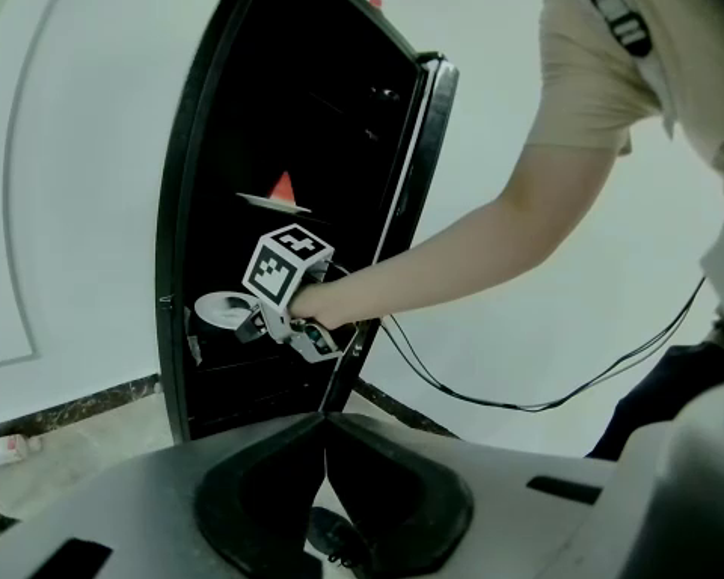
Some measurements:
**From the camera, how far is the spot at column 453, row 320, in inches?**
29.7 inches

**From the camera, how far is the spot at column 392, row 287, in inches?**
9.0 inches

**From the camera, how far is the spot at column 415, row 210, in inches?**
16.1 inches

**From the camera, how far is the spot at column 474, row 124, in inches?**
25.7 inches

